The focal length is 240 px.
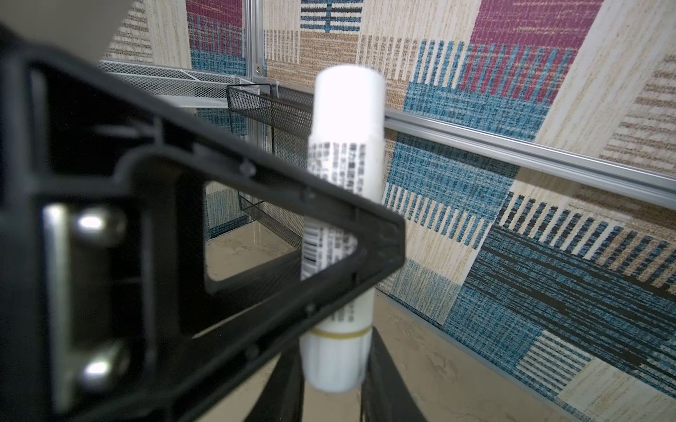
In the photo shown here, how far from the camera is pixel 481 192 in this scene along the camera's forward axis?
1.397 ft

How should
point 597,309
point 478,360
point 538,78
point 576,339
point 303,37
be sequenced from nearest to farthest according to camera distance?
point 538,78 → point 597,309 → point 576,339 → point 478,360 → point 303,37

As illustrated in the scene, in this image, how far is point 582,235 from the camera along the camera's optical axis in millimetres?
362

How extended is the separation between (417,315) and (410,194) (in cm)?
27.4

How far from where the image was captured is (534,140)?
0.359 m

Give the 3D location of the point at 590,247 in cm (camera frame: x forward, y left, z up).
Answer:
(36.0, -39.0, -5.6)

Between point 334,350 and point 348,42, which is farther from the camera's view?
point 348,42

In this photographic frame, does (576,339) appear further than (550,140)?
Yes

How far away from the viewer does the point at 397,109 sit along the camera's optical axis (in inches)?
18.21

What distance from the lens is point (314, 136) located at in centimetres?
7.3

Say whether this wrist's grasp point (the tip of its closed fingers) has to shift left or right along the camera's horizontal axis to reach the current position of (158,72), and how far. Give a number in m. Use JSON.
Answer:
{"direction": "left", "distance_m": 0.357}

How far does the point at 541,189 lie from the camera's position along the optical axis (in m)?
0.375

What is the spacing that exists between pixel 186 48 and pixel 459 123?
582 mm

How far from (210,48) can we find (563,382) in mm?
965

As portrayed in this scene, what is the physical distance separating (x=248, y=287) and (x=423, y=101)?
17.62 inches

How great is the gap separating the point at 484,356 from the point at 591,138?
1.388 ft

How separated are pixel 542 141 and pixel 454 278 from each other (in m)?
0.279

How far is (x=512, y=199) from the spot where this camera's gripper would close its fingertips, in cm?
43.6

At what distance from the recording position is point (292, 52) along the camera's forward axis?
56.6 cm

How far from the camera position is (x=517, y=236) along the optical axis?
16.27 inches

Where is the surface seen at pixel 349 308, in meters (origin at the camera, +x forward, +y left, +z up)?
(0.068, -0.004, -0.027)

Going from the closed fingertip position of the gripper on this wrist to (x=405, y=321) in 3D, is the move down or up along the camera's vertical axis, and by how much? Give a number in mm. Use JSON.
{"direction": "down", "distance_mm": 183}

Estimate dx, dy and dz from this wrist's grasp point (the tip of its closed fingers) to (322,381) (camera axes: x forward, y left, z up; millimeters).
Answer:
(-24, 2, 3)

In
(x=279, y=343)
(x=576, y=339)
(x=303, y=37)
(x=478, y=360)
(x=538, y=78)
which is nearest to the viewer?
(x=279, y=343)

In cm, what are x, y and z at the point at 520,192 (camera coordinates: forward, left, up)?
(39.2, -30.8, 2.3)

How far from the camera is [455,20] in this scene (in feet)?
1.211

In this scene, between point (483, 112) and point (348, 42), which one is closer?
point (483, 112)
